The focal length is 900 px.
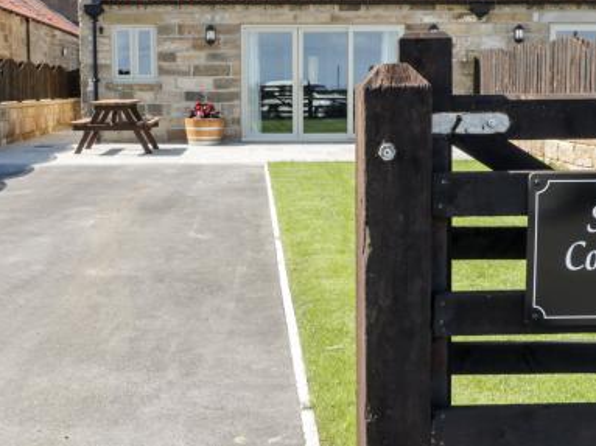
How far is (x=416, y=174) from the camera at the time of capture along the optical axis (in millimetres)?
2286

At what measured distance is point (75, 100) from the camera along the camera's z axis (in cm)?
2915

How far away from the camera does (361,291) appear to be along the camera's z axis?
2364 millimetres

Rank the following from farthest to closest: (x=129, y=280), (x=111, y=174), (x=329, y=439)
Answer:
(x=111, y=174)
(x=129, y=280)
(x=329, y=439)

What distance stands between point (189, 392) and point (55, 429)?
76cm

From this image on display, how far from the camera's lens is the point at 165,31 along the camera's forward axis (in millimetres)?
19496

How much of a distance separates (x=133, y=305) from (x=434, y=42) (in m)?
4.46

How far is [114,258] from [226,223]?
6.45 ft

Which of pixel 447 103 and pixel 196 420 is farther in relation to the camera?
pixel 196 420

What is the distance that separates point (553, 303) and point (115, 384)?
120 inches

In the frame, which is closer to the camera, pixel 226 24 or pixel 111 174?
pixel 111 174

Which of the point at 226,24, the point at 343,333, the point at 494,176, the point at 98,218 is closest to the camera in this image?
the point at 494,176

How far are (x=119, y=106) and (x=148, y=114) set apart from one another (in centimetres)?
297

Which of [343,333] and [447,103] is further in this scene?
[343,333]

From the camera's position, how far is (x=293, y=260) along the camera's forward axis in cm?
767

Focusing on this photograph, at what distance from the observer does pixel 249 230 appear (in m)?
9.23

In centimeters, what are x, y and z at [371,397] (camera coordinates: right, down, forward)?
(19, 45, 236)

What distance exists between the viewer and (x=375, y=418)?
237cm

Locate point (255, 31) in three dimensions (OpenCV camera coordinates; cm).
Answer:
(-93, -423, 1976)

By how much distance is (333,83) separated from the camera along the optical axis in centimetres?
2005

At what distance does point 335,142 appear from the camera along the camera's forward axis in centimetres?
2018

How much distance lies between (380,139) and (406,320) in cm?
47

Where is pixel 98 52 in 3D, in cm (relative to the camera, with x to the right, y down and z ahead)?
(-434, -373, 1947)
